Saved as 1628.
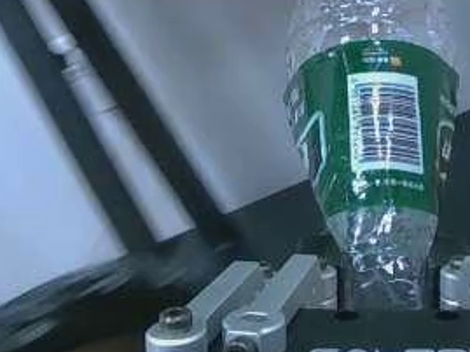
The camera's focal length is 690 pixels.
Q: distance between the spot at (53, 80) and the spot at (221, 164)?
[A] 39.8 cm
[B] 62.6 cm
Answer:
[A] 39.8 cm
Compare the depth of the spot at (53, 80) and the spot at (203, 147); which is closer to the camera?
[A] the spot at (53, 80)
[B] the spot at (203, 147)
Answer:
[A] the spot at (53, 80)
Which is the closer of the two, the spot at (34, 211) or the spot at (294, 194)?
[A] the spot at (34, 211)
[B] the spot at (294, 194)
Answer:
[B] the spot at (294, 194)
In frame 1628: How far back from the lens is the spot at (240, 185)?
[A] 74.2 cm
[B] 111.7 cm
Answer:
[B] 111.7 cm
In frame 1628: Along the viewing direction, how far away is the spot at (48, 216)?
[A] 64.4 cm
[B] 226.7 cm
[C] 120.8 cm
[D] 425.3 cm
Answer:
[C] 120.8 cm
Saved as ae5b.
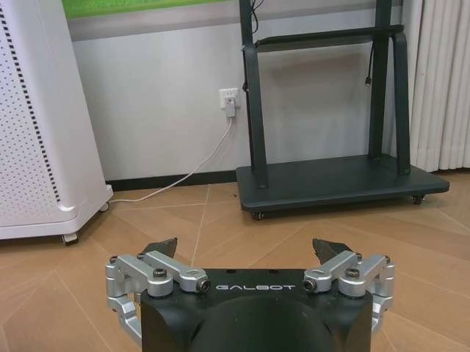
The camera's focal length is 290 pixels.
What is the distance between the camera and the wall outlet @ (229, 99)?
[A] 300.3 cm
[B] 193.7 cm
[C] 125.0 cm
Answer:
[C] 125.0 cm
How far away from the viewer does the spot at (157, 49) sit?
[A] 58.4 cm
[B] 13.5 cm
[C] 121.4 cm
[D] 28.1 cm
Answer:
[C] 121.4 cm
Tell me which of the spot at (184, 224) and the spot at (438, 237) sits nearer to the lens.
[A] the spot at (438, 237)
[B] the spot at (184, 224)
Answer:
[A] the spot at (438, 237)
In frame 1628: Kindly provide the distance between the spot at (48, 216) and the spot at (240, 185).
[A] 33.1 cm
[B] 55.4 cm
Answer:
[A] 33.1 cm
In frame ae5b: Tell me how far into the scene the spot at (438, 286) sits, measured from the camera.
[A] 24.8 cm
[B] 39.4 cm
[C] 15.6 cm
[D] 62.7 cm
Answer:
[D] 62.7 cm
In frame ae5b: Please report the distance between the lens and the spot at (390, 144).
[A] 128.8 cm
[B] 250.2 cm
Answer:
[A] 128.8 cm
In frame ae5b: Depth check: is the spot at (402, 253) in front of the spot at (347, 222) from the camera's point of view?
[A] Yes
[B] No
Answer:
[A] Yes
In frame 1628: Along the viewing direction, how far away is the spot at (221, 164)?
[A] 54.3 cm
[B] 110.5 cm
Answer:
[B] 110.5 cm
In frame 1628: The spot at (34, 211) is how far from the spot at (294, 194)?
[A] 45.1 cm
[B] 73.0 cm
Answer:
[A] 45.1 cm
